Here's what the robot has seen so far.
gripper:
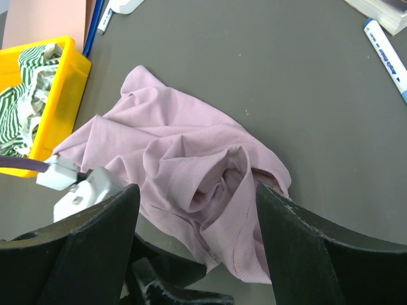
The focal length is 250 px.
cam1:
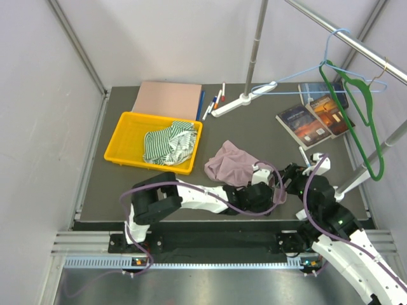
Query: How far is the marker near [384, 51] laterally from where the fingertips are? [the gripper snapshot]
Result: Right by 0.191 metres.
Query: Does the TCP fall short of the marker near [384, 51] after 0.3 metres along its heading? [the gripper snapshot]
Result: No.
